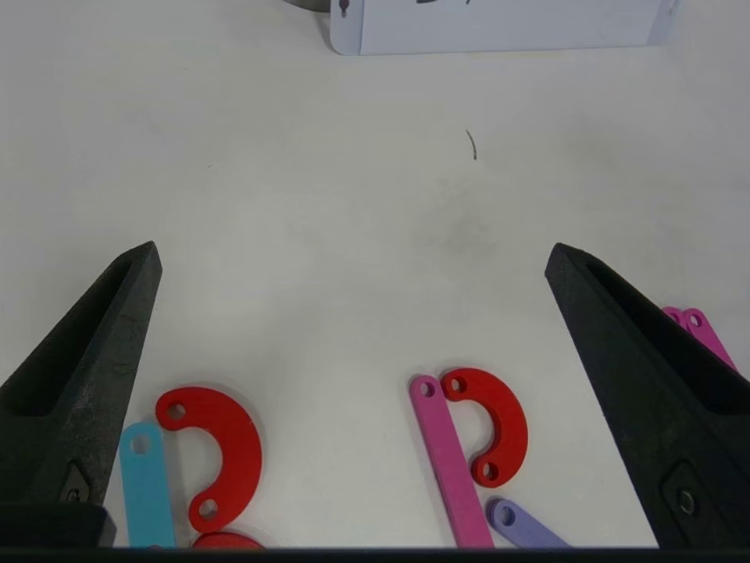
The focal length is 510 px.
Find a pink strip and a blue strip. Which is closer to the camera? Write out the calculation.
Pink strip: at (467, 518), depth ≈ 27.0 cm
Blue strip: at (144, 470), depth ≈ 23.8 cm
Comparison: 23.8 < 27.0
Answer: blue strip
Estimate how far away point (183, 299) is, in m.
0.286
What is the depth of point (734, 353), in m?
0.363
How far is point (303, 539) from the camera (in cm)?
25.5
